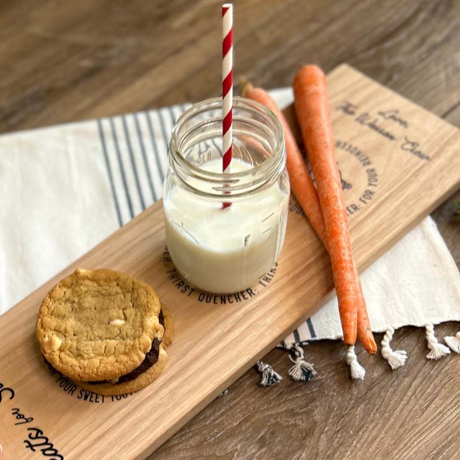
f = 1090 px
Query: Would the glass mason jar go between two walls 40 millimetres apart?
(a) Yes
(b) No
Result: b
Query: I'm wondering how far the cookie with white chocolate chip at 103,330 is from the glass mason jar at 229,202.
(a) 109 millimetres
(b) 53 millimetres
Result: a
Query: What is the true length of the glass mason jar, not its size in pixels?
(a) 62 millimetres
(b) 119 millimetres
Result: b
